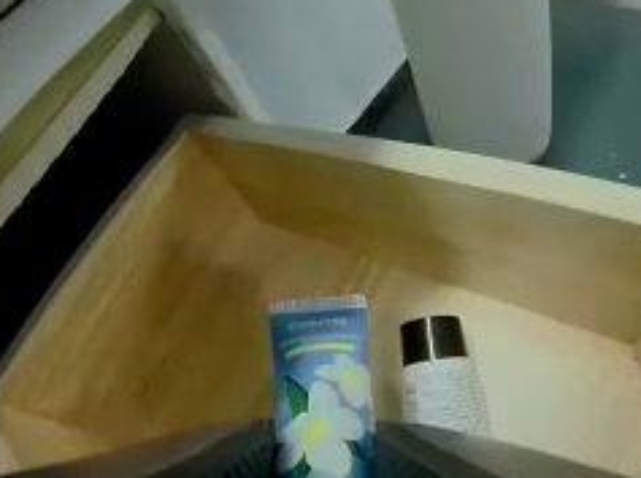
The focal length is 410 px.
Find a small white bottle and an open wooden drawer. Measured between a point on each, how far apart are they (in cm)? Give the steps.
Small white bottle: pixel (436, 379), depth ≈ 17.6 cm
Open wooden drawer: pixel (442, 198), depth ≈ 16.7 cm
Difference in the image plane ≈ 8.1 cm
Depth difference = 17.6 − 16.7 = 0.9 cm
Straight-line distance = √(difference in the image plane² + depth difference²) = √(8.1² + 0.9²) = 8.1 cm
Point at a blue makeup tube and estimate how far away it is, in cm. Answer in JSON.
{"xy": [320, 441], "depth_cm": 10.0}
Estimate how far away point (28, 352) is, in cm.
20.0
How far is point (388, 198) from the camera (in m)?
0.192
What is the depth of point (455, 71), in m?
0.701
